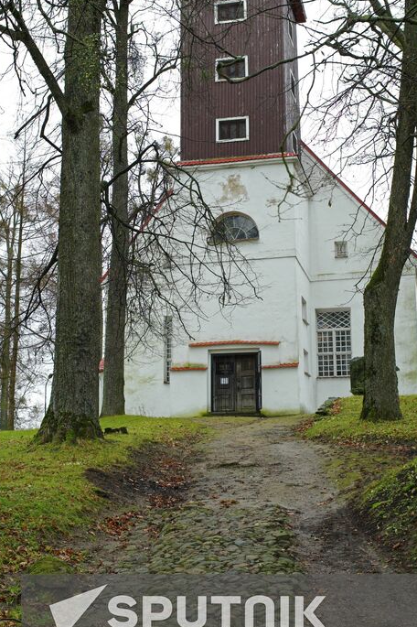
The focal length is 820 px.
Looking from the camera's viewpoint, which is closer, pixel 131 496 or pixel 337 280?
pixel 131 496

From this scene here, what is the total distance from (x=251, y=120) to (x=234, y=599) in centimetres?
2389

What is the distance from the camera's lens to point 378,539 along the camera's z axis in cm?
782

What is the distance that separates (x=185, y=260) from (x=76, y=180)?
15871 millimetres

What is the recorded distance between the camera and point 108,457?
38.5 ft

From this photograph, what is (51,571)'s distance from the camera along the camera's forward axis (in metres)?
6.89

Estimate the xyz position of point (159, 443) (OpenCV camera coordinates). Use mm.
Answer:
(-914, 2418, 15391)

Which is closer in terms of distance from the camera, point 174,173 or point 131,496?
point 131,496

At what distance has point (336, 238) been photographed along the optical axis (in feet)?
99.1

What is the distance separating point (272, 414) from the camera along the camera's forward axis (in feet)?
86.7

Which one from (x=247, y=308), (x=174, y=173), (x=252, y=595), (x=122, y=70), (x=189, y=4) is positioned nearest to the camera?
(x=252, y=595)

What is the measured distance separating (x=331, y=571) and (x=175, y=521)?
93.3 inches

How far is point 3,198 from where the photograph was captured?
50.1ft

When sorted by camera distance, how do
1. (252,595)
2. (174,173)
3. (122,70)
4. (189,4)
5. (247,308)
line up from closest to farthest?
(252,595) → (189,4) → (122,70) → (174,173) → (247,308)

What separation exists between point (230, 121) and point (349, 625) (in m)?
24.4

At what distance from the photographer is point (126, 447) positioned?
43.4 feet

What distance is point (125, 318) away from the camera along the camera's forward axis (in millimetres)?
20630

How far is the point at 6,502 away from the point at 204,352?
62.8 feet

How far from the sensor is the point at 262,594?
20.1 ft

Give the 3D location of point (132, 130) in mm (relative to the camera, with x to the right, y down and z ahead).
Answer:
(-1480, -3543, 15655)

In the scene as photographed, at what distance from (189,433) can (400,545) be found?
11.2 meters

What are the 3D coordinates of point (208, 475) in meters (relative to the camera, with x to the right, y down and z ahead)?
(0.01, 2.41, 12.32)

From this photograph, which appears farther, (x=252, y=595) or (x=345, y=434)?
(x=345, y=434)
